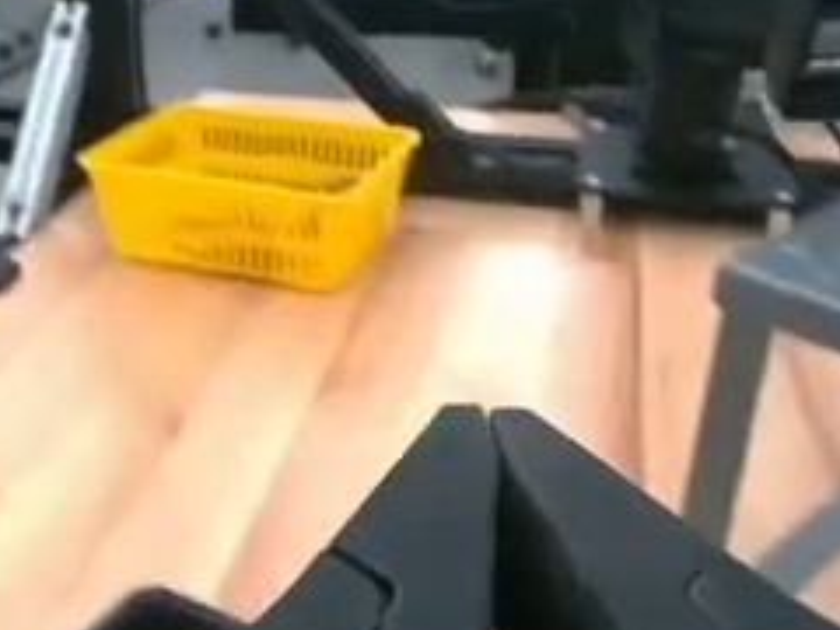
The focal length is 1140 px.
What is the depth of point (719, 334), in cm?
29.2
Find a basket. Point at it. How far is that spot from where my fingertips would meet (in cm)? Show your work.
Where the fingertips would meet: at (505, 452), depth ≈ 10.9 cm
Basket: at (243, 194), depth ≈ 56.4 cm
Forward = object depth − fingertip depth = 56.4 − 10.9 = 45.5 cm
Right of the fingertips ≈ -8.6 cm
Down from the fingertips ≈ -5.0 cm
Total distance = √(forward² + right² + down²) = √(45.5² + (-8.6)² + (-5.0)²) = 46.6 cm
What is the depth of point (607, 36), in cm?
104.1
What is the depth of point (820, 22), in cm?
31.2
